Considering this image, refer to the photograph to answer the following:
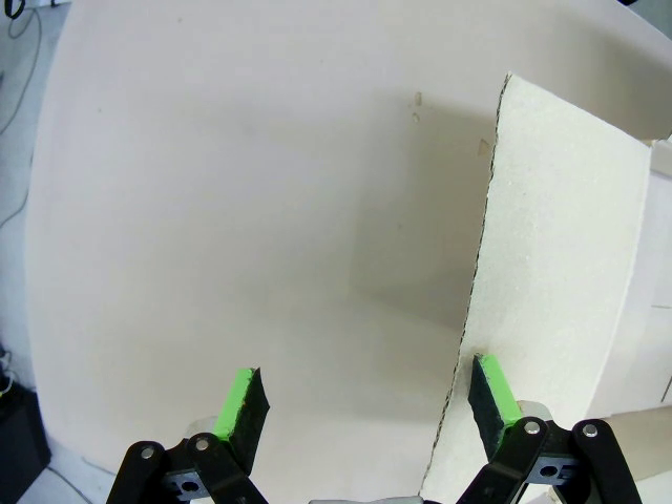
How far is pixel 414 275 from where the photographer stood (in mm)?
280

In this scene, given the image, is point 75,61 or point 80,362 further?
point 80,362

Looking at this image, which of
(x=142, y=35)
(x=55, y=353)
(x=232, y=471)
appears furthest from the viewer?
(x=55, y=353)

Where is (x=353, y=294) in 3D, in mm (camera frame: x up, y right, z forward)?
(-28, 13, 284)

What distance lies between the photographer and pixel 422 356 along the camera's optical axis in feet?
0.96

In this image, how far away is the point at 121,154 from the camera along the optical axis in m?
0.26

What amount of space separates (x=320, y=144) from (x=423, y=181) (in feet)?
0.26

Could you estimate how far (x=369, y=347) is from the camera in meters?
0.29

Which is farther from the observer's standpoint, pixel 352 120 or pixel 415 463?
pixel 415 463

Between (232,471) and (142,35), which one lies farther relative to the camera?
(142,35)

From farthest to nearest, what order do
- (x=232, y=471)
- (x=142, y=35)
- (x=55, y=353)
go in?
(x=55, y=353)
(x=142, y=35)
(x=232, y=471)

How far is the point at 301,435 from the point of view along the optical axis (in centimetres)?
31.3

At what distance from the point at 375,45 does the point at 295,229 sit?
14.7 cm

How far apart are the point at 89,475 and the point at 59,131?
42.2cm

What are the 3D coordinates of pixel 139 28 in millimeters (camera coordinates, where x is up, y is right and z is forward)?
(186, -160, 241)

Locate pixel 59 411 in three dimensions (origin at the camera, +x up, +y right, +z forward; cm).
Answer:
(-17.2, -31.0, 32.2)

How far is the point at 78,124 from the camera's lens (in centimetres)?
25.8

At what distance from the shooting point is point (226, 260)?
280mm

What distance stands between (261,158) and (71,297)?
22.1 centimetres

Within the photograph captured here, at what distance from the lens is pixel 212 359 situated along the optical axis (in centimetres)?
29.9

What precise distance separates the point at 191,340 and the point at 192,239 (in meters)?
0.09

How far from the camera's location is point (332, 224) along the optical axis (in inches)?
10.74

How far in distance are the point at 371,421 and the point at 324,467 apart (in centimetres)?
7.1
